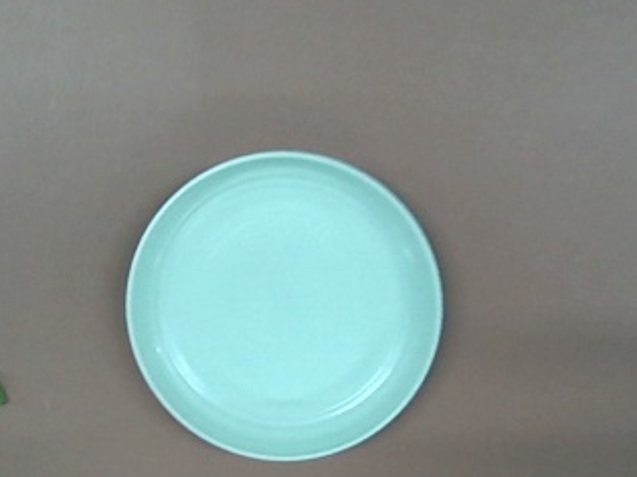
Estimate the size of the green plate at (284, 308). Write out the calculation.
Real span ≈ 20.0 cm
Edge pixels: (126, 307), (443, 307)
Apparent span = 443 - 126 = 317 px
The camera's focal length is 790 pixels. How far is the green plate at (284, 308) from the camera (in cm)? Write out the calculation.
Distance from the camera = focal length × real span / apparent span = 790 × 20.0 / 317 = 49.8 cm
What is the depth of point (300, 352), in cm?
52.0
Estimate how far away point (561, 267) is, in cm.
50.9
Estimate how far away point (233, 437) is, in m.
0.524
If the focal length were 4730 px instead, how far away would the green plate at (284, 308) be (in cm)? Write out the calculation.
Distance from the camera = focal length × real span / apparent span = 4730 × 20.0 / 317 = 298.4 cm
